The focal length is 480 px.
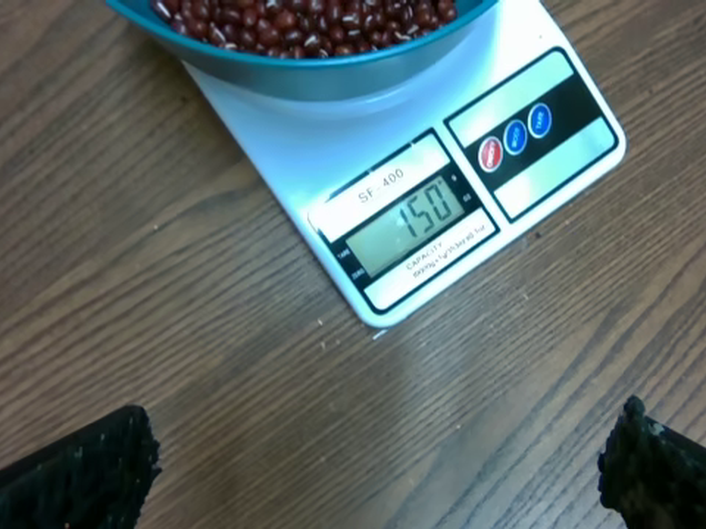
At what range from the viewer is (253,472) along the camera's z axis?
216 millimetres

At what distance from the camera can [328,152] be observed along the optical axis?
0.683ft

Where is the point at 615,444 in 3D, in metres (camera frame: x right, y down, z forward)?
(0.054, 0.037, 0.094)

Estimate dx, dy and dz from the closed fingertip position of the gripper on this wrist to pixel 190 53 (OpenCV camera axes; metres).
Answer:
(-0.052, -0.093, 0.042)

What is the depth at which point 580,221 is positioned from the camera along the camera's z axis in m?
0.227

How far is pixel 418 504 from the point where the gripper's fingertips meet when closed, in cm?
14.4

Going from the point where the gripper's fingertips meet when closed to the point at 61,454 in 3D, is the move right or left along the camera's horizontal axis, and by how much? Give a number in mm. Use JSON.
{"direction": "left", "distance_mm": 50}

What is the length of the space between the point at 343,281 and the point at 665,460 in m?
0.145

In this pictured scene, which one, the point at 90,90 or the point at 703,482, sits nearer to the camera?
the point at 703,482

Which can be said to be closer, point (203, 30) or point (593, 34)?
point (203, 30)

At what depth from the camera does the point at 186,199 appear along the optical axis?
0.228 meters

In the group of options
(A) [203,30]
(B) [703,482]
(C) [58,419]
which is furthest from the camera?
(C) [58,419]

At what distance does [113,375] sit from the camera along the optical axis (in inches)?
8.68

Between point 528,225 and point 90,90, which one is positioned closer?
point 528,225

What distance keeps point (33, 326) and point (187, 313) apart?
0.222 feet

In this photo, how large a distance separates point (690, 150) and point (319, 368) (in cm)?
21.6

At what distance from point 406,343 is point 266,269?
0.073 metres

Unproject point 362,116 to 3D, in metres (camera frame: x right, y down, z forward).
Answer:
(0.005, -0.065, 0.209)

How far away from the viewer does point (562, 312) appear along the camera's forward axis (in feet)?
0.732

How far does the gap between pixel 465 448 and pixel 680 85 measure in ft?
0.705

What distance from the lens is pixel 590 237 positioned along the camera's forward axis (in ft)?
0.743

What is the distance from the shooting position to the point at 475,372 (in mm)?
220

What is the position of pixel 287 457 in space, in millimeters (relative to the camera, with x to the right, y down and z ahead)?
(-29, 87, 217)

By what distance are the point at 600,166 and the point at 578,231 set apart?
0.032 metres

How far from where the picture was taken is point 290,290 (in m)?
0.224

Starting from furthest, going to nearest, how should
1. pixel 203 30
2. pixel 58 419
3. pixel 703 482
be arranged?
pixel 58 419 > pixel 203 30 > pixel 703 482

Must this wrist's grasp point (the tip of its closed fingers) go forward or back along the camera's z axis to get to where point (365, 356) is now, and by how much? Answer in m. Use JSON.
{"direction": "forward", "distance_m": 0.126}
